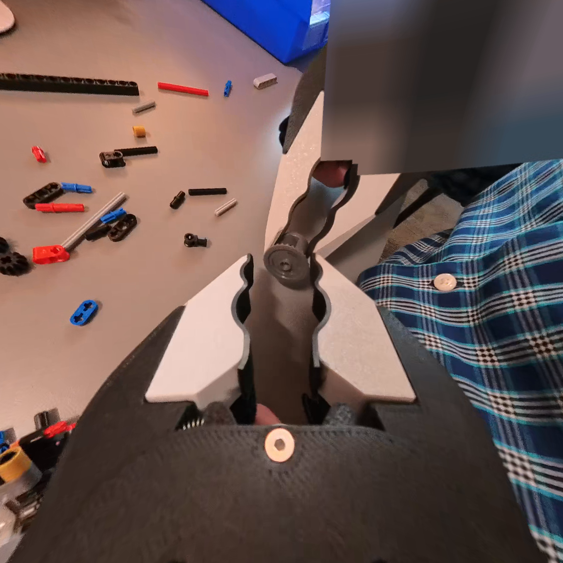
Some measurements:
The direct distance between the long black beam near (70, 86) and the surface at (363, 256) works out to 11.3 inches.
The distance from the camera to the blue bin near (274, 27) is 11.9 inches.
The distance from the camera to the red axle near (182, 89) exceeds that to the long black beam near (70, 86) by 1.8 inches.
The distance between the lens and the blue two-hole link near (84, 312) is 5.3 inches.
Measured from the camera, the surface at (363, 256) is 9.1 inches away.
